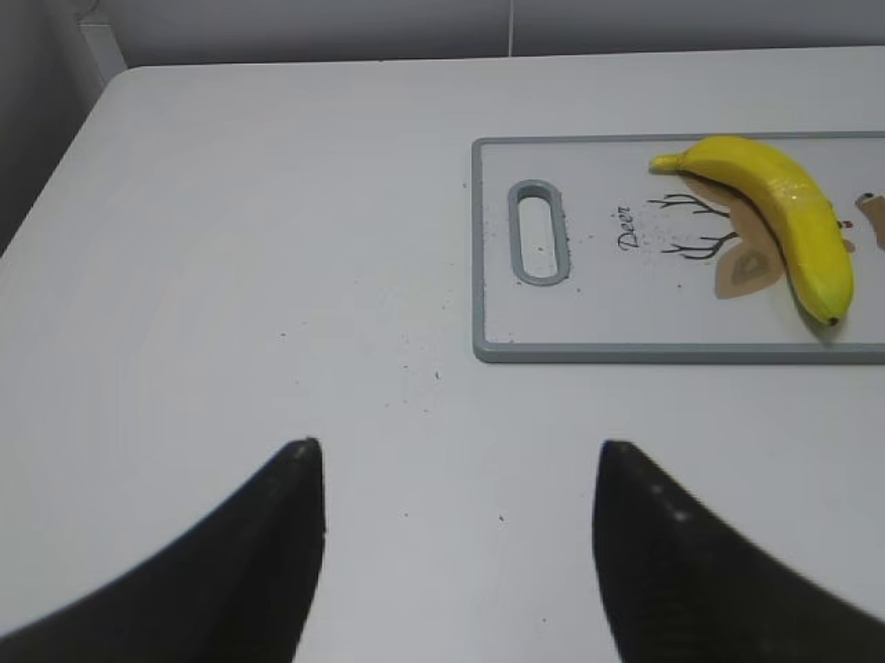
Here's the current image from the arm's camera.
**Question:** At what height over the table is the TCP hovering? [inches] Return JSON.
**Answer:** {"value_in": 9.2}

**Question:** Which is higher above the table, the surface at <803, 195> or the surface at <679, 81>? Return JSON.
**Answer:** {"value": "surface at <803, 195>"}

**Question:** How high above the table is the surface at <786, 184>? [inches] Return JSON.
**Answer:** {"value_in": 1.5}

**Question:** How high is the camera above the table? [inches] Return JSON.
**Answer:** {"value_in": 13.6}

